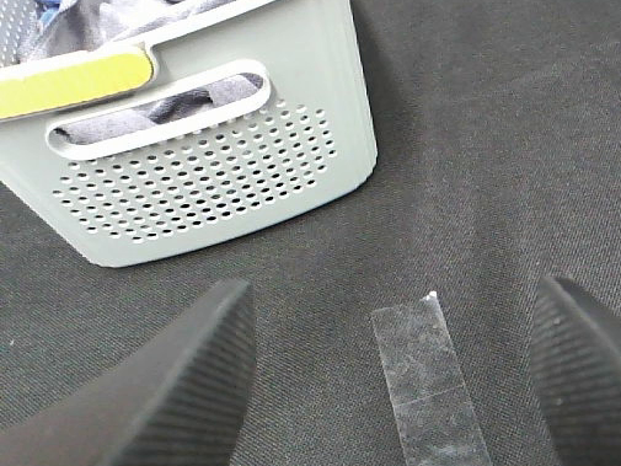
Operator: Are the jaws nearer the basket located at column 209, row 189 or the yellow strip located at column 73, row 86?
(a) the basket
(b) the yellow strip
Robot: b
